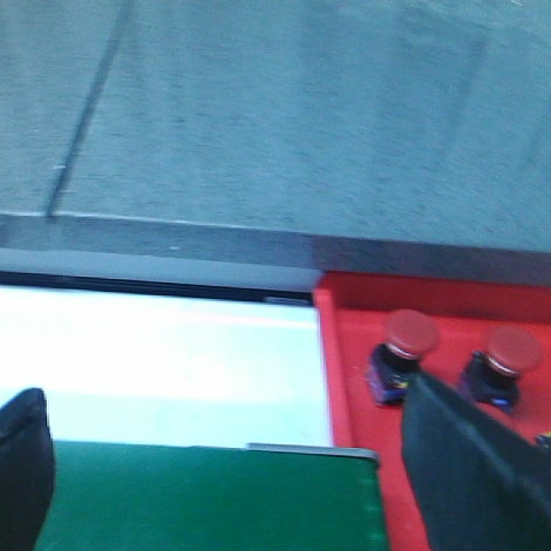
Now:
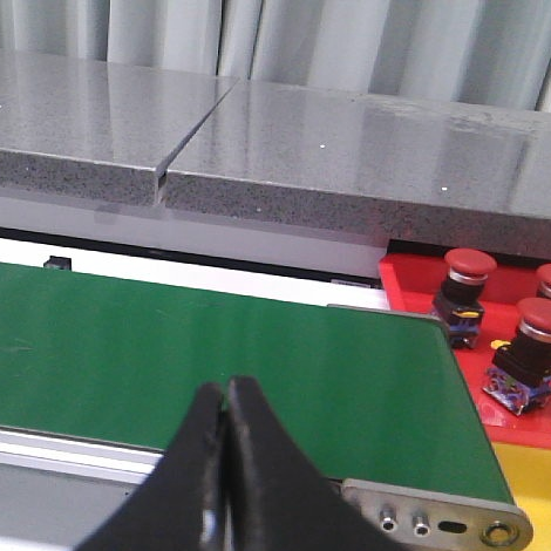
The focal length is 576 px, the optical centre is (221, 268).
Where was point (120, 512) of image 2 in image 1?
on the gripper
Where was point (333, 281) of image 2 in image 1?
[268, 300]
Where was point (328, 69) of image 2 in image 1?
out of view
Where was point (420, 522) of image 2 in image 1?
out of view
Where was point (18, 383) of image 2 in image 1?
out of view
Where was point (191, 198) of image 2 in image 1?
[93, 239]
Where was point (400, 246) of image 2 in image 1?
[337, 271]
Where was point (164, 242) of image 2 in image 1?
[72, 272]
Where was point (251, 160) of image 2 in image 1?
[161, 168]
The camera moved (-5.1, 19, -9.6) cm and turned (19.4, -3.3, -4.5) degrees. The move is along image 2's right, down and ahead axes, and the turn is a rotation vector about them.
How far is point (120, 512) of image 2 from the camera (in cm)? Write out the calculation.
In image 1: it moves with the camera, so can't triangulate
Depth by eye ≈ 7.1 cm
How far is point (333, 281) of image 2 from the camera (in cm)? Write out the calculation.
In image 1: (268, 300)
Lens distortion: small
With the camera's turn undone = (268, 300) rotated by (-19.4, 3.3, 4.5) degrees = (296, 514)
Shift in y = 514 − 281 = 233 px
Pixels from centre = 514 − 268 = 246 px
Depth = (focal length × move down − pixels from centre × move ahead) ÷ shift = (576 × 19 − 246 × (-9.6)) ÷ 233 = (10944 − (-2361.6)) ÷ 233 = 13305.6 ÷ 233 = 57.1 cm
